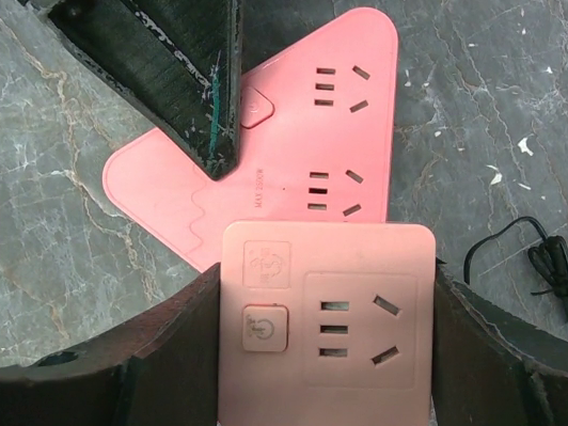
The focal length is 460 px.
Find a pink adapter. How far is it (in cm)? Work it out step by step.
Location: (310, 175)
Edges: (160, 240), (394, 98)
Size in the image = sqrt((394 - 160)**2 + (240 - 98)**2) = 274 px
Physical size ~ 11.0 cm
Depth = focal length * physical size / size in the image = 460 * 11.0 / 274 = 18.5 cm
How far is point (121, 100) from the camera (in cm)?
22.8
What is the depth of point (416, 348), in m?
0.123
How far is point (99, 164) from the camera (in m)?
0.227
